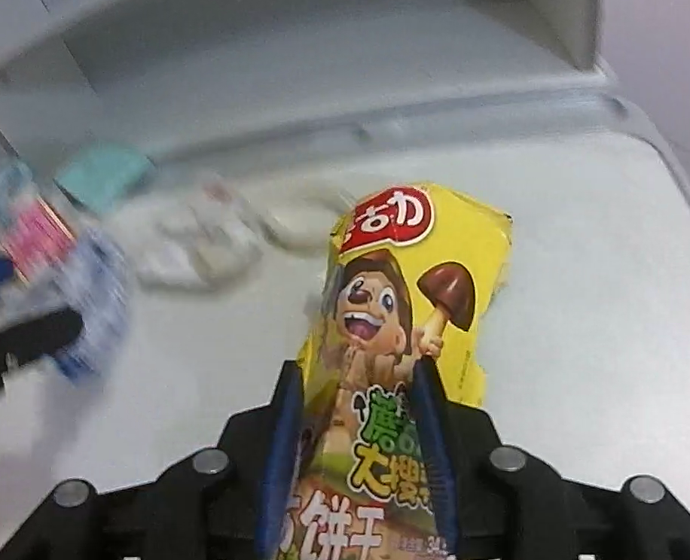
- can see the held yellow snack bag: Y
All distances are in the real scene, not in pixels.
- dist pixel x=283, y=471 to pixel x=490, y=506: 37mm
